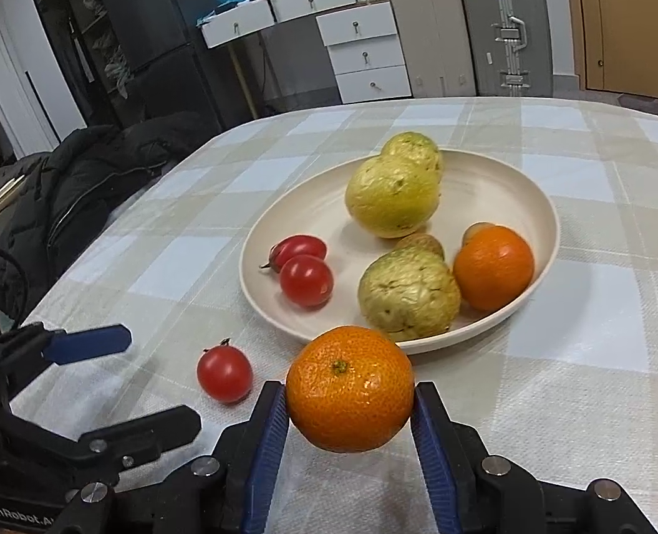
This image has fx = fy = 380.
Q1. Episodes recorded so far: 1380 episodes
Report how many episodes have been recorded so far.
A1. 1380 episodes

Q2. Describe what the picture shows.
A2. A black robot gripper holds an orange citrus fruit over a checked tablecloth, beside a cream plate of assorted fruit and small red tomatoes, with another tomato on the cloth and office furniture in the background.

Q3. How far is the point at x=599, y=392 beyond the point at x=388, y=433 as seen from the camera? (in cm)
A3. 2.6 centimeters

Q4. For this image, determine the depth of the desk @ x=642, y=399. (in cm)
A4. 12.1 centimeters

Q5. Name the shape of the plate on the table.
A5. round

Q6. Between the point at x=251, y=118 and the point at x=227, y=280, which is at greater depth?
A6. the point at x=251, y=118

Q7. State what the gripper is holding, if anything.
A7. an orange citrus fruit

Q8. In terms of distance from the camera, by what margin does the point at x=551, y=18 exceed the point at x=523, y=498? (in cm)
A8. 140.8 centimeters

